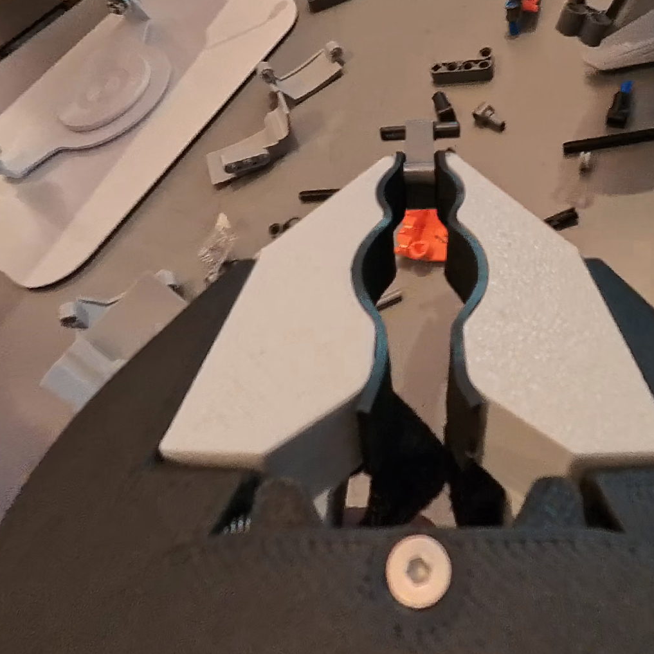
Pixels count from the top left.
Prompt: What is the depth value of the spot at x=12, y=186?
[1] 25.9 inches
[2] 6.7 inches
[3] 13.2 inches
Response: [3] 13.2 inches

Prompt: What is the depth value of the spot at x=154, y=45?
[1] 5.3 inches
[2] 13.4 inches
[3] 21.4 inches
[4] 8.4 inches
Response: [2] 13.4 inches

Prompt: What is the depth value of the spot at x=275, y=168?
[1] 6.5 inches
[2] 16.4 inches
[3] 10.3 inches
[4] 26.1 inches
Response: [3] 10.3 inches

Prompt: What is the depth value of the spot at x=355, y=287?
[1] 3.5 inches
[2] 19.0 inches
[3] 6.2 inches
[4] 10.8 inches
Response: [1] 3.5 inches

Prompt: What is the depth value of the spot at x=29, y=361?
[1] 11.0 inches
[2] 16.4 inches
Response: [1] 11.0 inches

Prompt: What is the depth value of the spot at x=352, y=217?
[1] 2.1 inches
[2] 1.1 inches
[3] 0.5 inches
[4] 4.1 inches
Response: [4] 4.1 inches

Prompt: If you measured straight from the spot at x=355, y=287 to the spot at x=509, y=294 with a ruler, what would you get?
[1] 0.6 inches
[2] 0.4 inches
[3] 1.0 inches
[4] 1.6 inches
Response: [3] 1.0 inches

